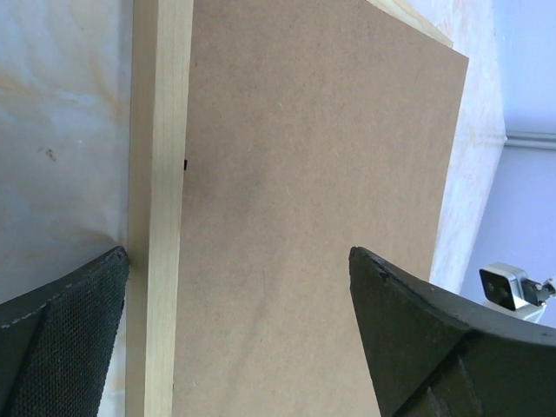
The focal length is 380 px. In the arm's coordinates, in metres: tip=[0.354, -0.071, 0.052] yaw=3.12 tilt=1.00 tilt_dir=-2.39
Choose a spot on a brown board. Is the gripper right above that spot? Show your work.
Brown board: pixel (326, 87)
Spot straight below the gripper: (189, 241)
Error right in the picture ≈ 0.104 m
Error up in the picture ≈ 0.071 m
Picture right, in the arm's axes = (cos(yaw), sin(yaw)) = (cos(3.12), sin(3.12)) = (-1.000, 0.022)
Picture up, in the arm's axes = (-sin(yaw), cos(yaw)) = (-0.022, -1.000)
Move = error right · picture right + error up · picture up = 0.104 · (-1.000, 0.022) + 0.071 · (-0.022, -1.000) = (-0.106, -0.069) m
New position = tip + move = (0.354, -0.071) + (-0.106, -0.069) = (0.248, -0.140) m
Distance to move = √((-0.106)² + (-0.069)²) = 0.126 m
Lined up (within 0.02 m)? 0.126 ≥ 0.02, so no
